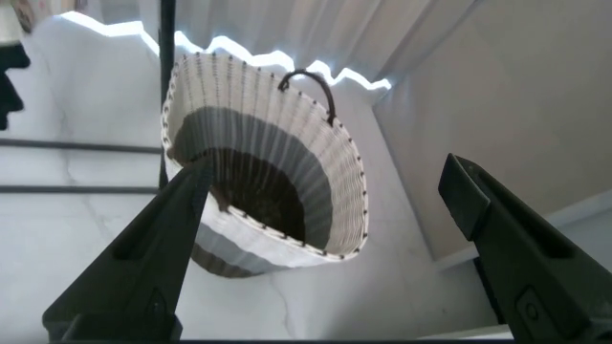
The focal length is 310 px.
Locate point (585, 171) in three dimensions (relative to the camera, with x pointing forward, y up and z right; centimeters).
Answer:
(78.5, -0.5, 71.2)

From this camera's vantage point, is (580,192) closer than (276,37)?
Yes

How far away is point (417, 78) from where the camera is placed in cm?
132.0

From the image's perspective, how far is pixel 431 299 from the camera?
109.4 centimetres

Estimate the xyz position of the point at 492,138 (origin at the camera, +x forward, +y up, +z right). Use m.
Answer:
(1.007, 0.102, 0.611)

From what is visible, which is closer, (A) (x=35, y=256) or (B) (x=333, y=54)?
(A) (x=35, y=256)

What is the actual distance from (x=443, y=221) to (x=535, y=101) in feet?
1.584

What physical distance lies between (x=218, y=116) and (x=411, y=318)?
2.902 feet

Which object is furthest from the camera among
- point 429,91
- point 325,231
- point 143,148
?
point 429,91

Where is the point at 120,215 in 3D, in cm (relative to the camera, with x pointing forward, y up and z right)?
(86.9, -12.9, -51.3)

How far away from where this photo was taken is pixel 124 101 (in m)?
1.032

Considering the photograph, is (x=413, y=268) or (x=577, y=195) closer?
(x=577, y=195)

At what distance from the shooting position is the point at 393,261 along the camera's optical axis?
1110 mm

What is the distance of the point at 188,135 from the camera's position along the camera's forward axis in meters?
0.742

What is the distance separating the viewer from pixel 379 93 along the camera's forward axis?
155.5 cm

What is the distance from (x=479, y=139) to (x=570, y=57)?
31.7 centimetres

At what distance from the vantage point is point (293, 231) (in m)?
0.918

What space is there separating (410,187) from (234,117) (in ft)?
2.689

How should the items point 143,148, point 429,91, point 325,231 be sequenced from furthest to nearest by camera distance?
point 429,91 > point 143,148 > point 325,231

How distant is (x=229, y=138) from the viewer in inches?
32.93

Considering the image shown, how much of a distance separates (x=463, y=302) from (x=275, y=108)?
3.246 ft

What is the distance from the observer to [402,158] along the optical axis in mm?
1345

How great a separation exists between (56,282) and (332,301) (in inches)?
28.67
